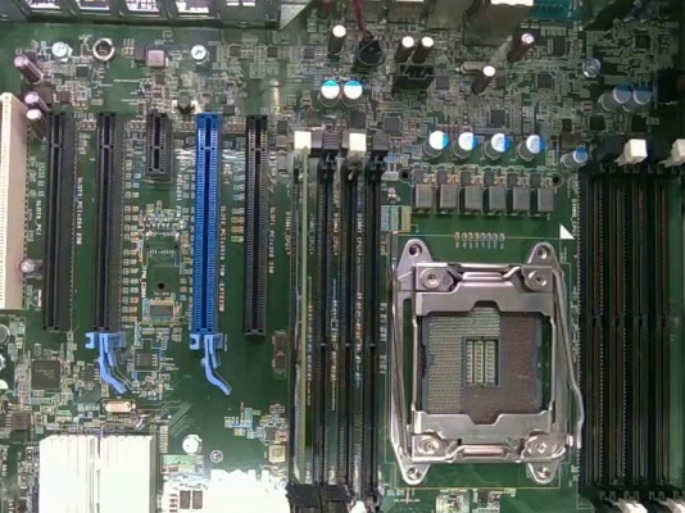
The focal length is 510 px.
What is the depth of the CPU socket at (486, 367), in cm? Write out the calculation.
True span: about 8.3 cm
Opposite edges: (486, 264), (486, 462)
Apparent span = 462 - 264 = 198 px
Distance from the camera = focal length * true span / apparent span = 510 * 8.3 / 198 = 21.4 cm
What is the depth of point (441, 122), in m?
0.219
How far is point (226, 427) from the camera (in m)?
0.212
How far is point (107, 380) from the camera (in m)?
0.196
